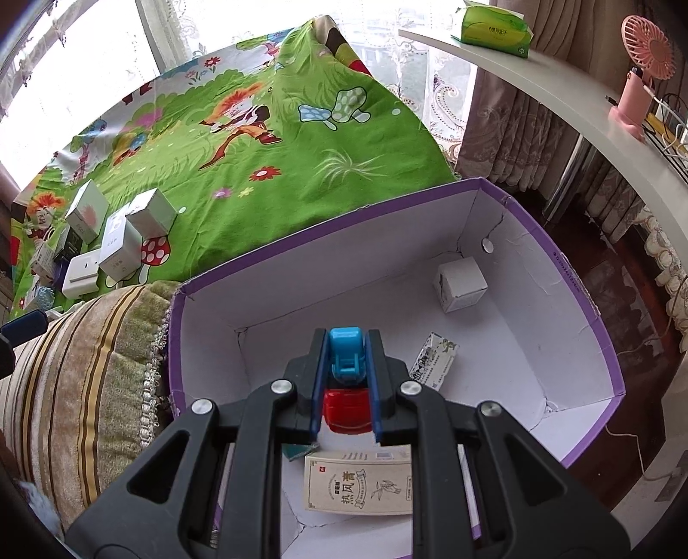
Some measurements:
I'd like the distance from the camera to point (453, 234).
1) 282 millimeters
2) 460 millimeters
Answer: 1
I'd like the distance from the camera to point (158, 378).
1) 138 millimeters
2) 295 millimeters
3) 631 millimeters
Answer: 1
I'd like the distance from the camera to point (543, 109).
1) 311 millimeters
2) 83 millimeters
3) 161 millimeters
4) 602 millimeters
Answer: 4
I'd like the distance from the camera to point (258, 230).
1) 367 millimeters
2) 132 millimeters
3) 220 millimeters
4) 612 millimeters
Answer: 3
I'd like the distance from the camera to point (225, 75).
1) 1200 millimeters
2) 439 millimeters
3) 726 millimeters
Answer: 2
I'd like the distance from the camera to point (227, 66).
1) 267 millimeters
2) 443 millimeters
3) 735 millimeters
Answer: 2
